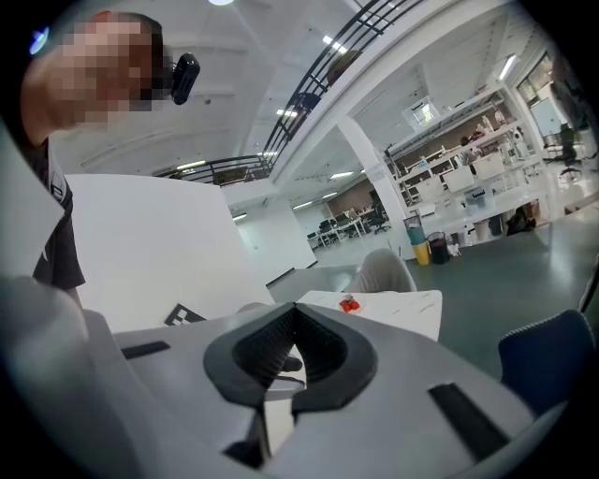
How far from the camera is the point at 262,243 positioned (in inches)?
177.45

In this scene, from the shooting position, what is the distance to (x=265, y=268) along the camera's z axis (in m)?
4.35

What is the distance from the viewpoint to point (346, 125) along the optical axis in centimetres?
170.3

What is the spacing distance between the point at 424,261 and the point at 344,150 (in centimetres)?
312.0

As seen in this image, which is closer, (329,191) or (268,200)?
(268,200)

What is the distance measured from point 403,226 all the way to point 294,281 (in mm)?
2940

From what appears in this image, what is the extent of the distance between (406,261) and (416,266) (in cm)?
23.9

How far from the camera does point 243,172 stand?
3757 mm

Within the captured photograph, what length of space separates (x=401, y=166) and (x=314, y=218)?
15.866 feet

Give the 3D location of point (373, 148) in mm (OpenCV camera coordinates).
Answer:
(1047, -1238, 1653)

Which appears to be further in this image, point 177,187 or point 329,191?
point 329,191

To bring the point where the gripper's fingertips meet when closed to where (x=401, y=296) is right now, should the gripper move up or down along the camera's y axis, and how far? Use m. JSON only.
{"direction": "down", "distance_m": 0.158}

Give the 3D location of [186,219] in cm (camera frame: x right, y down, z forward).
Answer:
(-112.6, -17.5, 119.9)

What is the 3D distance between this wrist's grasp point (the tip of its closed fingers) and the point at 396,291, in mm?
859

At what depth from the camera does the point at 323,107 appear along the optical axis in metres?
1.71

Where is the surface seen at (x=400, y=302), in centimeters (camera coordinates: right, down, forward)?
(34.2, 22.3, 39.3)

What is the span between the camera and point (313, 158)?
283.2cm

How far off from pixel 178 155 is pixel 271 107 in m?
4.14

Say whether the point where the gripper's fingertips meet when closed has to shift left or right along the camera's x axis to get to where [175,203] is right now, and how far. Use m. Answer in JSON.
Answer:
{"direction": "left", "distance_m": 1.258}

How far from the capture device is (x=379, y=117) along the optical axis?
223.4 cm

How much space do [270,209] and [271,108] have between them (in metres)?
3.92

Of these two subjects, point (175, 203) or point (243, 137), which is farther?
point (243, 137)

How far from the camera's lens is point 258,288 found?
56.91 inches

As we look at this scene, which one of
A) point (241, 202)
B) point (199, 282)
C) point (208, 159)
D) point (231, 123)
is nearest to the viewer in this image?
point (199, 282)

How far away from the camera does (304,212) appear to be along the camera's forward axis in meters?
6.21

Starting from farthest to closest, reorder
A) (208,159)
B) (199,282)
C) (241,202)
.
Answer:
1. (208,159)
2. (241,202)
3. (199,282)

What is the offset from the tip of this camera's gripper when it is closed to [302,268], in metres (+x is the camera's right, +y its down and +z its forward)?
(0.136, 1.031, 4.573)
